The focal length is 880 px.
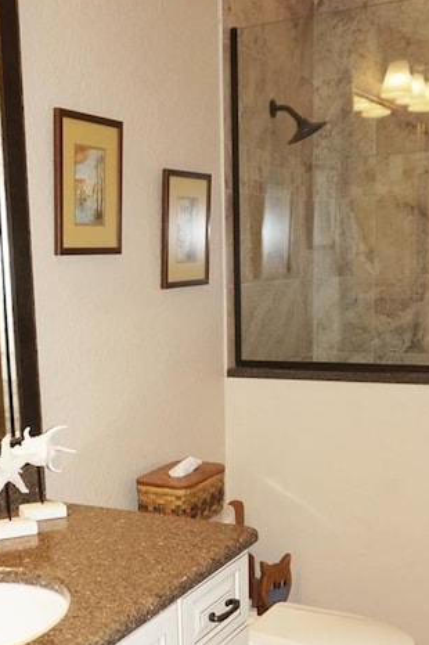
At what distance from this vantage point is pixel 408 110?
291cm

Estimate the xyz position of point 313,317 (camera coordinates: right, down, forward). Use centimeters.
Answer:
(34, -1, 312)

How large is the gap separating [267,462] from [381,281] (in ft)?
2.32

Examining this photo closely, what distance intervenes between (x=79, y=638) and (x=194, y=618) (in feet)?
1.21

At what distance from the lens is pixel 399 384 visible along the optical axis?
275cm

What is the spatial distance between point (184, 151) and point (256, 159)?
44 centimetres

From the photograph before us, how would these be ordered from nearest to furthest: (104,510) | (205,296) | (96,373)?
(104,510) < (96,373) < (205,296)

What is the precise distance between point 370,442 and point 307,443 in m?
0.21

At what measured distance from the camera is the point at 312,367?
2955 millimetres

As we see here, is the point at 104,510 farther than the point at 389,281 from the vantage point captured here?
No

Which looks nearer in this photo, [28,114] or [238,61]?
[28,114]

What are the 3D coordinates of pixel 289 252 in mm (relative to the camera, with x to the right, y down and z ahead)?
(256, -232, 3131)

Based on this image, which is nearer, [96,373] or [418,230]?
[96,373]

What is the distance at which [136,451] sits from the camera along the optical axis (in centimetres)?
241

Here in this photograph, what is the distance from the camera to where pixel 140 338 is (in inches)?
95.6

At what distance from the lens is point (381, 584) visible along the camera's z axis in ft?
9.24

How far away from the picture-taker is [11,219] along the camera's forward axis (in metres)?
1.91

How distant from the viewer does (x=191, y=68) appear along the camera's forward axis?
2694 mm

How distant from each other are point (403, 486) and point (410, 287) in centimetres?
65

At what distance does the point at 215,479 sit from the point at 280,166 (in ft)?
3.80

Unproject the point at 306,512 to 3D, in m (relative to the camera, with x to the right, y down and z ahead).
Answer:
(0.31, 0.64, 2.92)

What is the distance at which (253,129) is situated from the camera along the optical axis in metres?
3.01

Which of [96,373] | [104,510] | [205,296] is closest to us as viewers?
[104,510]
